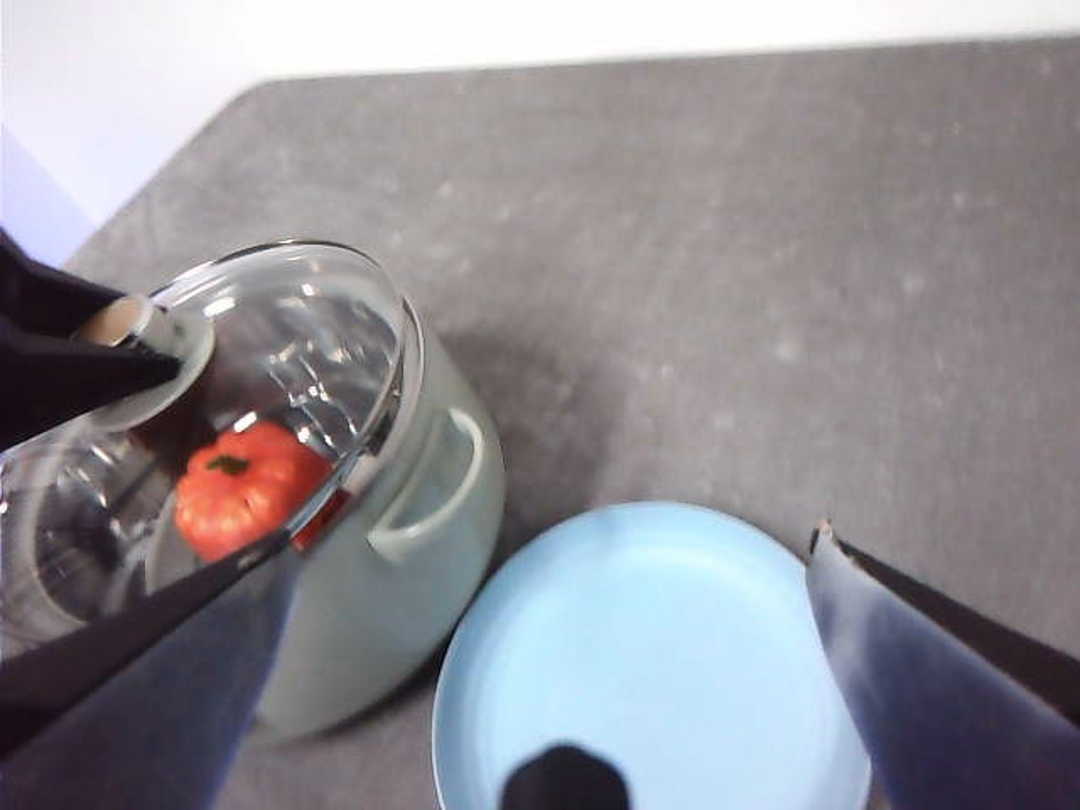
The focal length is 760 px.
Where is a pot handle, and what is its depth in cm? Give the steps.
Position in the image: (395, 540)
Edge pixels: (391, 561), (475, 422)
Apparent size = √((475 - 391)² + (561 - 422)²) = 162 px
Actual size ≈ 7.2 cm
Distance from the camera = focal length × actual size / apparent size = 760 × 7.2 / 162 = 33.8 cm
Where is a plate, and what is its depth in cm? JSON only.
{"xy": [647, 637], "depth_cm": 38.7}
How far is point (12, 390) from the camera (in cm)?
27.3
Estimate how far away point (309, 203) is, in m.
0.758
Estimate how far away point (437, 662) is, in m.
0.415
